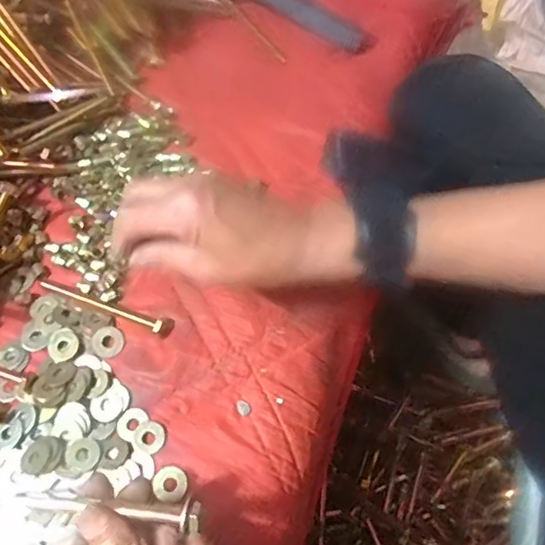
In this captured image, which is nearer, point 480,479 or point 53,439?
point 53,439

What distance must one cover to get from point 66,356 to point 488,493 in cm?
53.2

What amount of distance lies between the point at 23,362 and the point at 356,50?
0.392 metres

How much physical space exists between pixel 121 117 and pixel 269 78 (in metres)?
0.140

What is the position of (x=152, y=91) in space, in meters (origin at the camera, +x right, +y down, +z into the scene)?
(-0.113, -0.169, 0.509)

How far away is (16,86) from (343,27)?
300 millimetres

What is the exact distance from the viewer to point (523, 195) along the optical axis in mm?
318

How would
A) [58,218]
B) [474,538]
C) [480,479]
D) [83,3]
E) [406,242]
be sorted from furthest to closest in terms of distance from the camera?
1. [480,479]
2. [474,538]
3. [83,3]
4. [58,218]
5. [406,242]

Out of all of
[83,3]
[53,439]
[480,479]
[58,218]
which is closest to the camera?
[53,439]

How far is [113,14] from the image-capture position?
52.3 centimetres

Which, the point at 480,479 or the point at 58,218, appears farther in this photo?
the point at 480,479

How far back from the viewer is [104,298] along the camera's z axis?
16.09 inches

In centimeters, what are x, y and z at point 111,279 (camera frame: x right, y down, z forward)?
(-12.3, 0.5, 41.3)

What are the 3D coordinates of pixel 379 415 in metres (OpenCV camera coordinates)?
(0.134, 0.178, 0.677)

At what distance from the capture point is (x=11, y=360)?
0.391 metres

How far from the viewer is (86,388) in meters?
0.373

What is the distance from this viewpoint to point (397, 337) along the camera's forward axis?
767 mm

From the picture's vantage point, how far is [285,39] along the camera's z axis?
520mm

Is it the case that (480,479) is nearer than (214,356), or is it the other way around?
(214,356)

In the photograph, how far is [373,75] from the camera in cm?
49.5

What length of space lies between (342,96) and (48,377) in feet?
1.106

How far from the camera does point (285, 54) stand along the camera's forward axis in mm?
515

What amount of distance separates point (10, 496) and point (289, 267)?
9.27 inches
